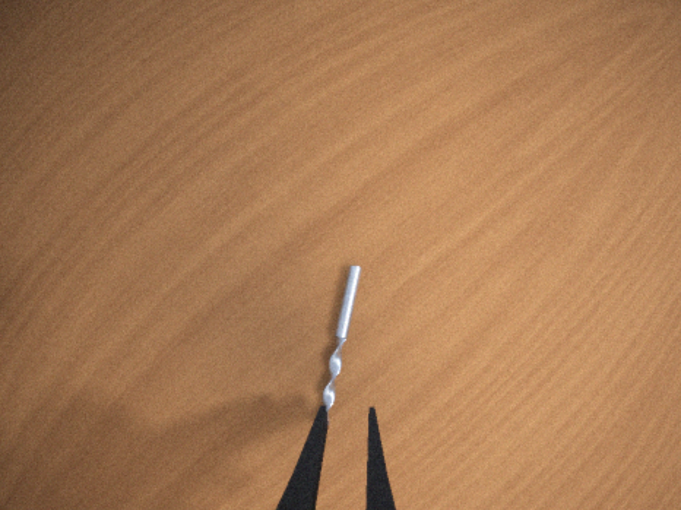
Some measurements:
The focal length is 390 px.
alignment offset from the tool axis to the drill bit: left by 4 mm, up by 20 mm
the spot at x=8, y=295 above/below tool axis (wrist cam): up by 39 mm
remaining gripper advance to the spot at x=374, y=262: 49 mm
